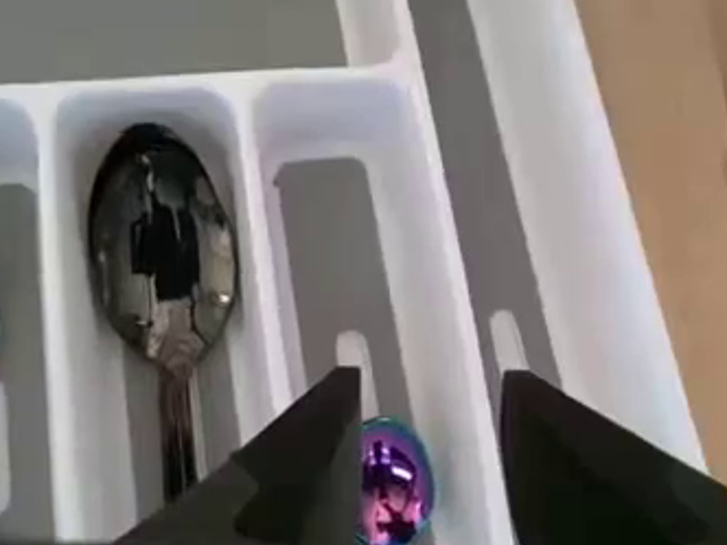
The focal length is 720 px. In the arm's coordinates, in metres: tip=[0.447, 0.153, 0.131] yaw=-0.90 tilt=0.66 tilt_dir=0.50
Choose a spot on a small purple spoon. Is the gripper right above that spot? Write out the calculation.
Small purple spoon: at (390, 491)
Spot straight below the gripper: (349, 452)
Gap right in the picture ≈ 0.011 m
Gap up in the picture ≈ -0.012 m
Picture right, in the arm's axes = (cos(yaw), sin(yaw)) = (cos(-0.90), sin(-0.90)) = (0.622, -0.783)
Picture up, in the arm's axes = (-sin(yaw), cos(yaw)) = (0.783, 0.622)
Move = gap right × picture right + gap up × picture up = 0.011 × (0.622, -0.783) + (-0.012) × (0.783, 0.622) = (-0.003, -0.016) m
Target = tip + move = (0.447, 0.153) + (-0.003, -0.016) = (0.444, 0.137) m
Length of the move = √((-0.003)² + (-0.016)²) = 0.016 m
Lined up (within 0.02 m)? 0.016 < 0.02, so yes
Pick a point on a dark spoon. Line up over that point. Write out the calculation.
Dark spoon: at (165, 263)
Spot straight below the gripper: (349, 452)
Gap right in the picture ≈ -0.060 m
Gap up in the picture ≈ 0.055 m
Picture right, in the arm's axes = (cos(yaw), sin(yaw)) = (cos(-0.90), sin(-0.90)) = (0.622, -0.783)
Picture up, in the arm's axes = (-sin(yaw), cos(yaw)) = (0.783, 0.622)
Move = gap right × picture right + gap up × picture up = -0.060 × (0.622, -0.783) + 0.055 × (0.783, 0.622) = (0.006, 0.081) m
Target = tip + move = (0.447, 0.153) + (0.006, 0.081) = (0.453, 0.234) m
Length of the move = √(0.006² + 0.081²) = 0.081 m
Lined up before the move (within 0.02 m)? 0.081 ≥ 0.02, so no
